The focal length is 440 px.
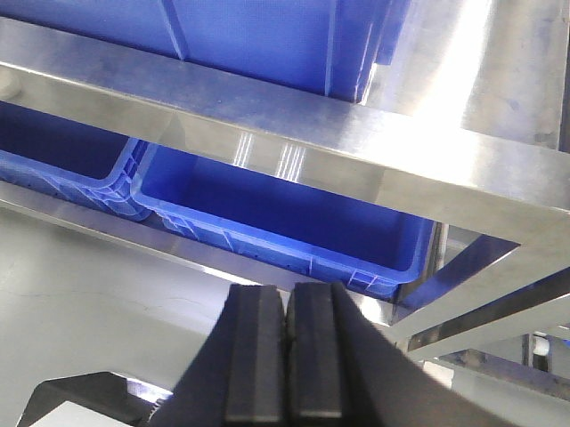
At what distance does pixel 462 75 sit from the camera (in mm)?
309

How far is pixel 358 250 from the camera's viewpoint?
75.3cm

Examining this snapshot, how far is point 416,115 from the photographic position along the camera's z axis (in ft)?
0.961

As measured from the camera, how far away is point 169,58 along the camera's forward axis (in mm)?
293

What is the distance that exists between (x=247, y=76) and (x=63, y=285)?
3.750 feet

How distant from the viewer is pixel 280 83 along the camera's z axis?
0.954 feet

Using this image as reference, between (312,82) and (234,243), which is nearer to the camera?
(312,82)

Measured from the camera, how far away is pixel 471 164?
0.832ft

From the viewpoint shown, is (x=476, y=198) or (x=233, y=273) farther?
(x=233, y=273)

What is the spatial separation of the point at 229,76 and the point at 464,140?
150mm

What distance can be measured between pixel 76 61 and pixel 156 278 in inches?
39.12

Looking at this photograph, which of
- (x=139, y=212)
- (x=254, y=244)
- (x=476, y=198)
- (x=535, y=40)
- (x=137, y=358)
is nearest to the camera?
(x=476, y=198)

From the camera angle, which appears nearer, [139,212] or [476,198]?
[476,198]

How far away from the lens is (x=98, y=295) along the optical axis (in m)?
1.201

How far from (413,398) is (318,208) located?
0.721 meters

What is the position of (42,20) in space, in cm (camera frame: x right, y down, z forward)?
(-17.7, -13.3, 32.0)

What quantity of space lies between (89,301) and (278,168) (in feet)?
3.510

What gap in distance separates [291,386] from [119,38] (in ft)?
0.968

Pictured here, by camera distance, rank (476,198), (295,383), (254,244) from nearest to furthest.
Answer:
(295,383), (476,198), (254,244)

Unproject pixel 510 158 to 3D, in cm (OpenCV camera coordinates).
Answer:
(12.7, -2.6, 25.4)

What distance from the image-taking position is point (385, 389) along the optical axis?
72 millimetres

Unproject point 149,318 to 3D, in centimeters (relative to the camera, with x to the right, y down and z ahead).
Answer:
(-36.3, 29.9, 116.8)

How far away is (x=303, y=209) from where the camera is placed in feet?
2.594
